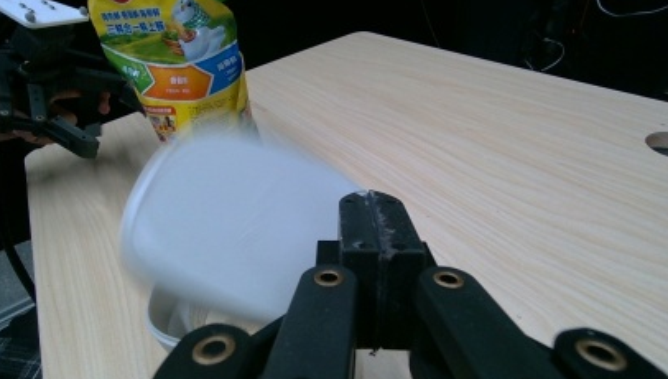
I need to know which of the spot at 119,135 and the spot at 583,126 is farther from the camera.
the spot at 119,135
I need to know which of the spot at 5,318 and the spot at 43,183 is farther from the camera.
the spot at 5,318
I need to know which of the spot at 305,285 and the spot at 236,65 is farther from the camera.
the spot at 236,65
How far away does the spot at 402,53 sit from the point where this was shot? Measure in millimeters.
approx. 596 millimetres
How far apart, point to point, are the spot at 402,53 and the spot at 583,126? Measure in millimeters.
approx. 310 millimetres
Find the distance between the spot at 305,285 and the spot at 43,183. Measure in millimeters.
approx. 482 millimetres
